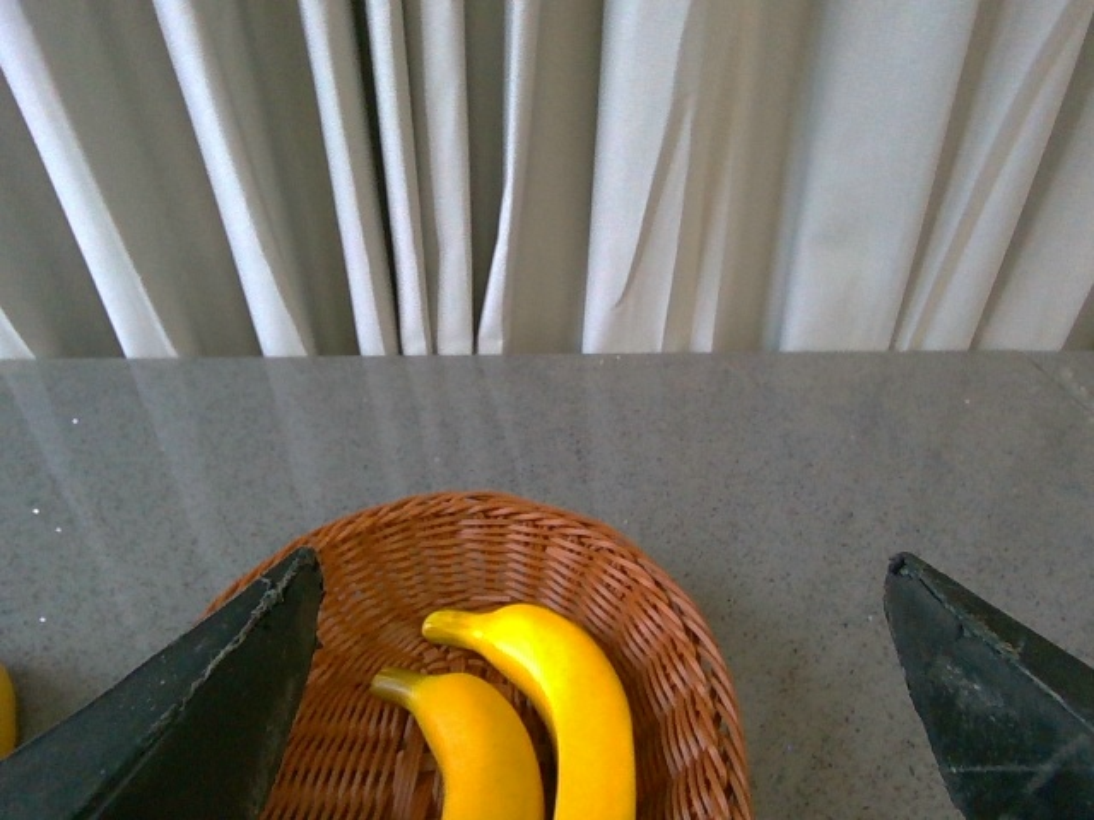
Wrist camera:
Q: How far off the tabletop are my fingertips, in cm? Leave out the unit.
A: 23.6
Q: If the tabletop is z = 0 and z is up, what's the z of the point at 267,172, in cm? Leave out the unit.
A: 17.1
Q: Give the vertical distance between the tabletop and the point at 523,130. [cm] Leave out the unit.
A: 20.7
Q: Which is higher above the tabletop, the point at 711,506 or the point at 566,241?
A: point at 566,241
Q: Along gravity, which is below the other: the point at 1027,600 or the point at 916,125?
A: point at 1027,600
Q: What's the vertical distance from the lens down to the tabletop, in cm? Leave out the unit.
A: 31.0
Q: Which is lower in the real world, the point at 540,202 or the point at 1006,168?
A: point at 540,202
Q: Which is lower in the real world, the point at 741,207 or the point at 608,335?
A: point at 608,335
